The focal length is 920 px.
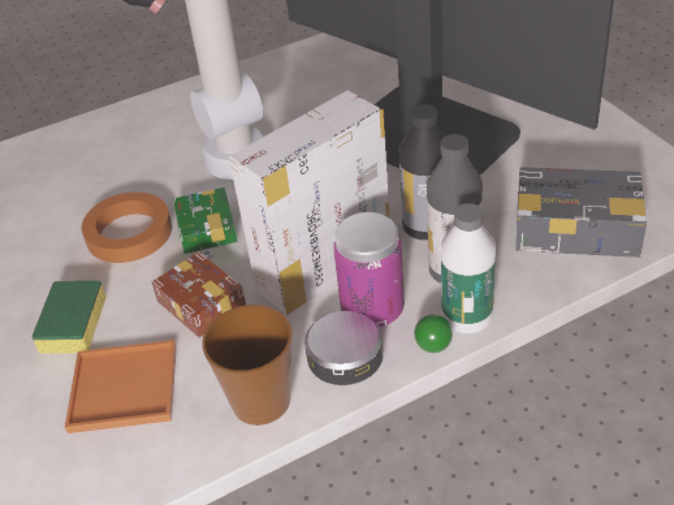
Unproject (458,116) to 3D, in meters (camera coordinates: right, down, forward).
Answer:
(0.177, -0.198, 1.326)

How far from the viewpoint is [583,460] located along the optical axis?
1867mm

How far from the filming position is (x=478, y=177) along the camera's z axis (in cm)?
101.2

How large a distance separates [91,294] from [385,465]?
3.211 feet

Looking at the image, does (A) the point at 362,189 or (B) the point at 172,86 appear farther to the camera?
(B) the point at 172,86

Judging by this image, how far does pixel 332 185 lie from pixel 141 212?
1.106 feet

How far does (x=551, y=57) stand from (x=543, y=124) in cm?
23.7

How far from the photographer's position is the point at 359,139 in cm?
101.3

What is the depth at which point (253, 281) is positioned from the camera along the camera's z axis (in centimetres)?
112.6

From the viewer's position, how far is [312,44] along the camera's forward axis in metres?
1.53

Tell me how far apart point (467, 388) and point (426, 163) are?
1.05m

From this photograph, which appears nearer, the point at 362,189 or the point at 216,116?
the point at 362,189

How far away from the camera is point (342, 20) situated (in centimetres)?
128.4

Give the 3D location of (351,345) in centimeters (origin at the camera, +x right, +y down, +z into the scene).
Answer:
(1.6, 10.0, 99.2)

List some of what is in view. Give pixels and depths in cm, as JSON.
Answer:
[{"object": "bottle", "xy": [418, 168], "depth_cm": 107.8}, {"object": "box", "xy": [198, 292], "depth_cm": 107.0}]

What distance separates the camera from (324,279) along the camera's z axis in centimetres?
109.4

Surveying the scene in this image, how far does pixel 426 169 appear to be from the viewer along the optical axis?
1.08m
